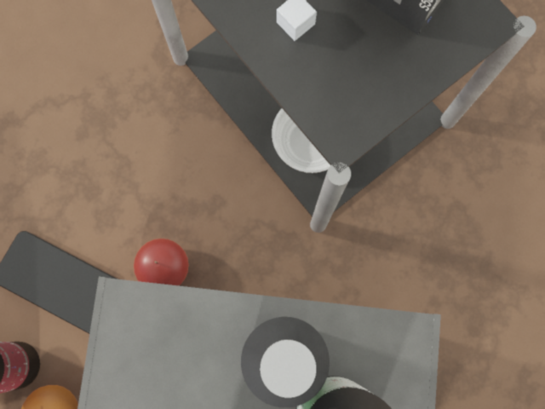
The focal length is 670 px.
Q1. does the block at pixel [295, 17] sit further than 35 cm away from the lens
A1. yes

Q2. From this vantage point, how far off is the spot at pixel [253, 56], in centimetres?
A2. Looking through the camera, the spot at pixel [253, 56] is about 62.8 cm away.

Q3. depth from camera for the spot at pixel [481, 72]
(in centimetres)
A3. Looking through the camera, the spot at pixel [481, 72] is about 73.3 cm away.

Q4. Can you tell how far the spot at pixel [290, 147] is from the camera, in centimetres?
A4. The z-distance from the camera to the spot at pixel [290, 147] is 89.7 cm.

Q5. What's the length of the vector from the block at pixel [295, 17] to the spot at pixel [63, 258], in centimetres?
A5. A straight line from the block at pixel [295, 17] to the spot at pixel [63, 258] would be 46.3 cm long.

